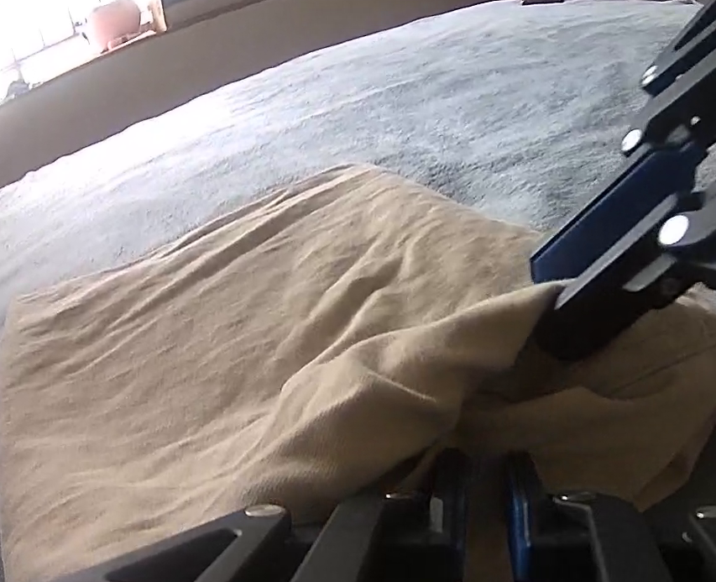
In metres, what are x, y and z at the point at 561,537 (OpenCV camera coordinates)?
(0.031, 0.039, 0.091)

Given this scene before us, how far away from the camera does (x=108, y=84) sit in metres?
1.58

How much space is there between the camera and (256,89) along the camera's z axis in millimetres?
888

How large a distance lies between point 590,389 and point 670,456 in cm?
3.2

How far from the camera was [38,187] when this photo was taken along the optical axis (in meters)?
0.81

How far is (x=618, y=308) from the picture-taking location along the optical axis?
14.0 centimetres

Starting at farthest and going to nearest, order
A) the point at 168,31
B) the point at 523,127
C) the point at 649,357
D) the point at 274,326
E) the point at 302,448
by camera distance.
the point at 168,31, the point at 523,127, the point at 274,326, the point at 649,357, the point at 302,448

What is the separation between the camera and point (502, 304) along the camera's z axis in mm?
143

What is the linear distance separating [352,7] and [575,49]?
132.2 cm

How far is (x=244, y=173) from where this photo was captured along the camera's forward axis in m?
0.50

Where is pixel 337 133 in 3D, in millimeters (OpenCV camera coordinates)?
(-20, -137, 537)

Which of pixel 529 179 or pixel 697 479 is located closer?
pixel 697 479

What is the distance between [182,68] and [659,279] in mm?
1746

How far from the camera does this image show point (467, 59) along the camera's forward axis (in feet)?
2.26

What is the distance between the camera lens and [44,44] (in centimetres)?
196.6

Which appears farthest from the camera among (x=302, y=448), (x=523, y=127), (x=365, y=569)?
(x=523, y=127)

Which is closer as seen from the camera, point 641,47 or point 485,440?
point 485,440

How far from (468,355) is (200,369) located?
12.2 centimetres

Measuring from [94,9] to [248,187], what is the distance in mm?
1750

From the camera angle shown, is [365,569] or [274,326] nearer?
[365,569]

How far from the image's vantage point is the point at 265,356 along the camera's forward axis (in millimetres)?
224

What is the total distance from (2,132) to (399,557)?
70.42 inches

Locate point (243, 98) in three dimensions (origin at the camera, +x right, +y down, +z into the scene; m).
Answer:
(-0.168, -0.267, 0.845)
